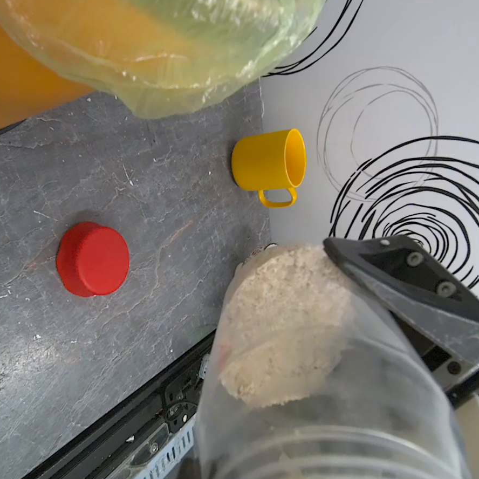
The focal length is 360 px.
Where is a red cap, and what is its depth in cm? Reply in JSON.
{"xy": [95, 251], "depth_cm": 35.2}
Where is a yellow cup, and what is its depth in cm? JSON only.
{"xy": [268, 159], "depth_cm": 53.5}
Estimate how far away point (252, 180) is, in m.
0.569
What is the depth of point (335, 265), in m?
0.139
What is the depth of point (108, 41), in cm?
11.4
